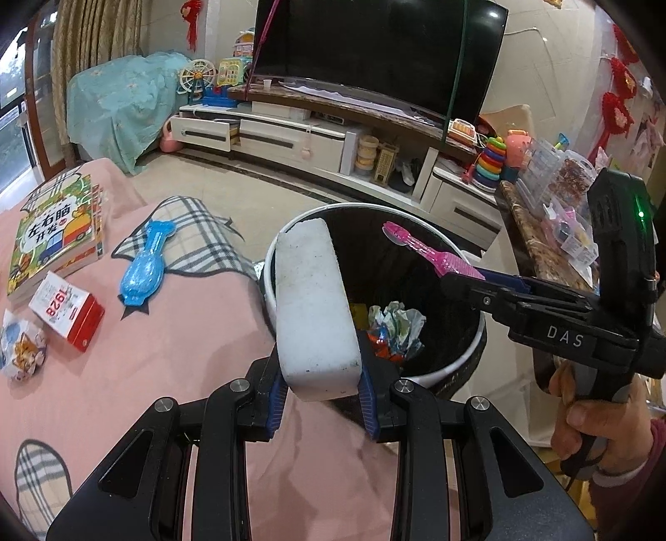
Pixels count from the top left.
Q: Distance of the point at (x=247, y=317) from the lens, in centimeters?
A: Approximately 19.4 cm.
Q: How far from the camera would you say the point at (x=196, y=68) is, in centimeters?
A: Roughly 109.6 cm.
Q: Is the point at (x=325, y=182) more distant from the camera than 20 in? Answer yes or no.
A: yes
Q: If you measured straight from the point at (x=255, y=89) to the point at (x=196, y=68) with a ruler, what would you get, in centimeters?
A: Around 57.9 cm, point to point.
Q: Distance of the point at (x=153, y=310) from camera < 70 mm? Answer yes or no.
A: no
